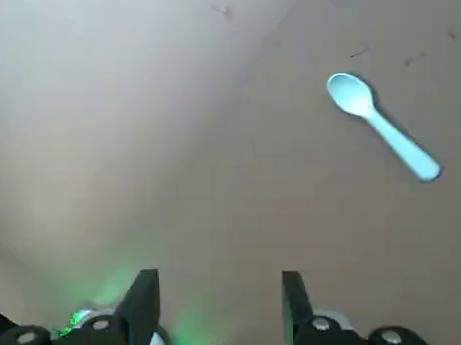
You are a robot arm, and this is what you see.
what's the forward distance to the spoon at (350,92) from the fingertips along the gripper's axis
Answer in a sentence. Moving straight along its axis, the tool tip reaches the level of the spoon at (350,92) after 0.246 m.
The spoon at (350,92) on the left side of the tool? No.
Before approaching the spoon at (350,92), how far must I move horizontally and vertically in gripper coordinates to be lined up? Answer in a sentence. To line the gripper up with the spoon at (350,92) in its own frame, it should move 0.117 m right and 0.088 m up.
